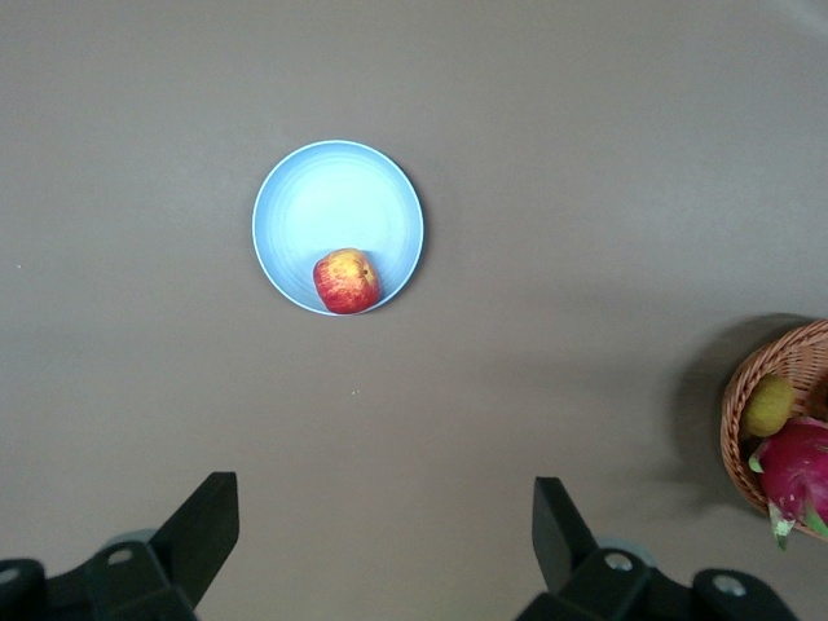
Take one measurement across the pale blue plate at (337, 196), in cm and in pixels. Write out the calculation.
Actual span ≈ 19.8 cm
Edges: (254, 236), (422, 217)
Span in the image = √((422 - 254)² + (236 - 217)²) = 169 px
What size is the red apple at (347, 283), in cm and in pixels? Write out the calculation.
Actual span ≈ 7.2 cm
Edges: (336, 250), (357, 312)
Span in the image = √((357 - 336)² + (312 - 250)²) = 65 px
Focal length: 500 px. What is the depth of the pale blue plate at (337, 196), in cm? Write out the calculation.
Depth = focal length × actual span / span in the image = 500 × 19.8 / 169 = 58.6 cm
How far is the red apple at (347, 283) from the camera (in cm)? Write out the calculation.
Depth = focal length × actual span / span in the image = 500 × 7.2 / 65 = 55.4 cm
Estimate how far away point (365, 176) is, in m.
0.581
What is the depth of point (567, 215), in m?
0.583
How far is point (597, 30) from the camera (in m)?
0.550
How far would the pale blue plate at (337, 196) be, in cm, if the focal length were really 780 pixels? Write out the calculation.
Depth = focal length × actual span / span in the image = 780 × 19.8 / 169 = 91.4 cm
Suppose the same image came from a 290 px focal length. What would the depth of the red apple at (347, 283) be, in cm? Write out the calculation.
Depth = focal length × actual span / span in the image = 290 × 7.2 / 65 = 32.1 cm
